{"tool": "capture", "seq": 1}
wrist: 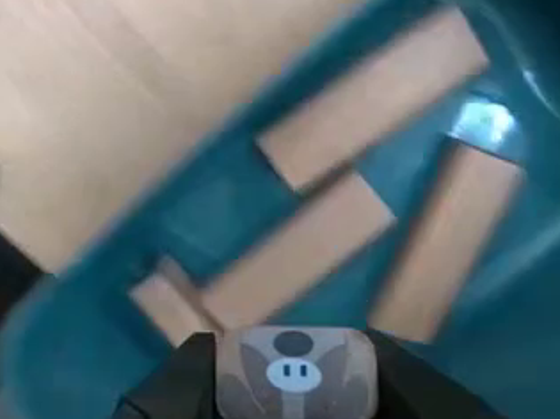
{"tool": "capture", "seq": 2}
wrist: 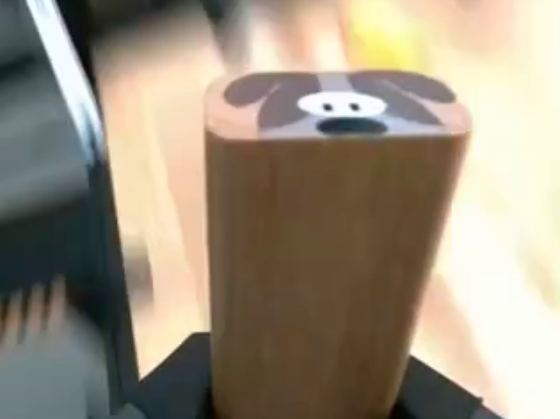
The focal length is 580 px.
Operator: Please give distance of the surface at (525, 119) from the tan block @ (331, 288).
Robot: 375mm
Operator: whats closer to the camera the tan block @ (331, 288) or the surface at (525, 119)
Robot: the tan block @ (331, 288)
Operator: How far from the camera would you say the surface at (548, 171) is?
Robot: 367mm
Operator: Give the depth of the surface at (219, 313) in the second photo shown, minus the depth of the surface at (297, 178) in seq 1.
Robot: -132mm
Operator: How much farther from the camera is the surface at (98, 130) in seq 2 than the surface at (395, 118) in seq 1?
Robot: 287mm
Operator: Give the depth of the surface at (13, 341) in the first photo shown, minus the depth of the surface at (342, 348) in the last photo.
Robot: 81mm
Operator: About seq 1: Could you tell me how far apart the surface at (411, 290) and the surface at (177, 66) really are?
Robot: 116mm
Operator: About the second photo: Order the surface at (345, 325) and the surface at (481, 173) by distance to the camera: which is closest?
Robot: the surface at (345, 325)
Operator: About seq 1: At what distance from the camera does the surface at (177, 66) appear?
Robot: 199mm
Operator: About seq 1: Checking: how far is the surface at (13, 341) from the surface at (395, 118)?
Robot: 135mm
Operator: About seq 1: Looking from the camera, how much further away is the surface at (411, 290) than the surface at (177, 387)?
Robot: 140mm
